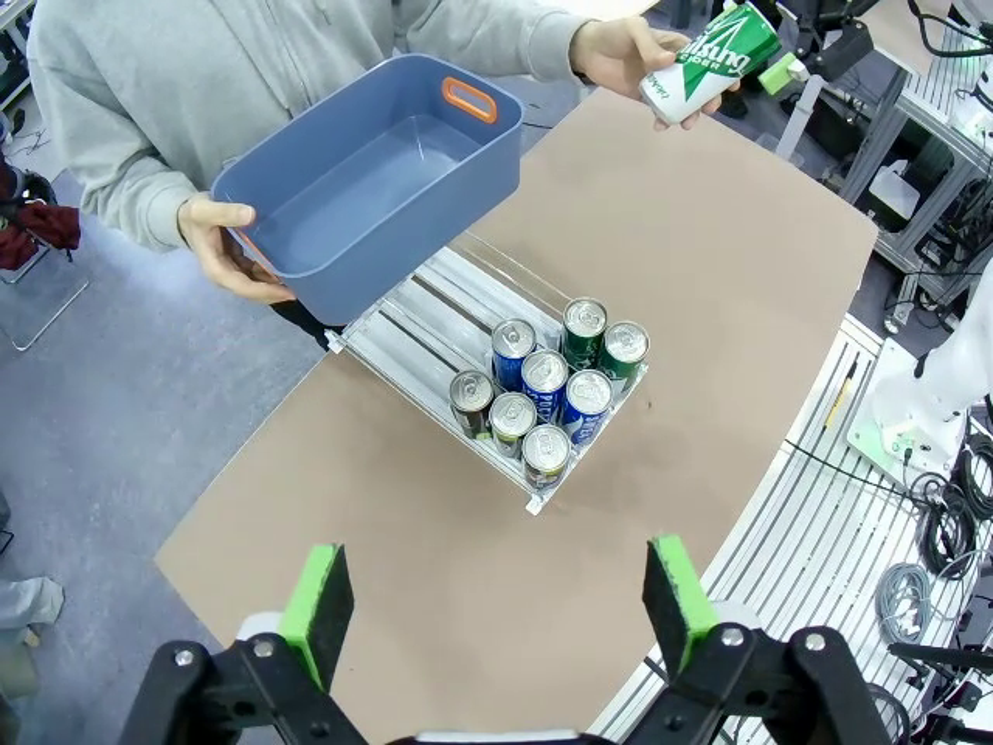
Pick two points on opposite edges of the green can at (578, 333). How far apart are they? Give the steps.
Real span ≈ 4.4 cm
Edge pixels: (564, 332), (602, 335)
Apparent span = √((602 − 564)² + (335 − 332)²) = 38 px
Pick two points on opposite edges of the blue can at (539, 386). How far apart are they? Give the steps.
Real span ≈ 4.5 cm
Edge pixels: (523, 386), (565, 386)
Apparent span = 565 − 523 = 42 px
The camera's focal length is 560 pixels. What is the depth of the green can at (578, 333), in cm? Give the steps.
Distance = focal length × real span / apparent span = 560 × 4.4 / 38 = 64.8 cm
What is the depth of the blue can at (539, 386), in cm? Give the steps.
Distance = focal length × real span / apparent span = 560 × 4.5 / 42 = 60.0 cm
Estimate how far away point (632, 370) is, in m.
0.640
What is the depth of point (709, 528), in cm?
67.1
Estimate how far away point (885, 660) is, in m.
0.686
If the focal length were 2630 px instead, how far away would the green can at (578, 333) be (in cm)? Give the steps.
Distance = focal length × real span / apparent span = 2630 × 4.4 / 38 = 304.5 cm
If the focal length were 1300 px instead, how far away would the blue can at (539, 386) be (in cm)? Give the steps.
Distance = focal length × real span / apparent span = 1300 × 4.5 / 42 = 139.3 cm
